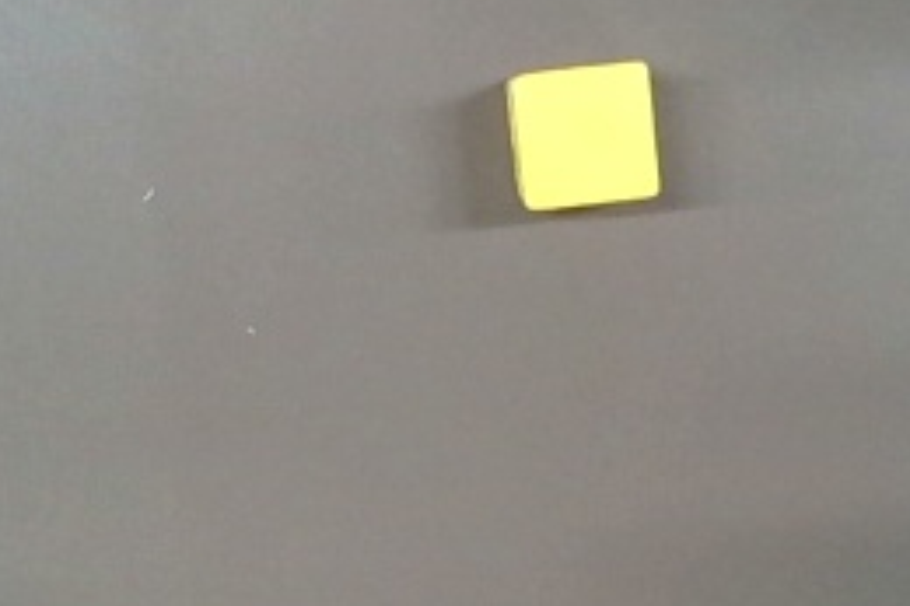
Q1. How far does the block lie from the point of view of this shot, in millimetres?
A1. 490 mm

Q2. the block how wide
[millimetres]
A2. 54 mm

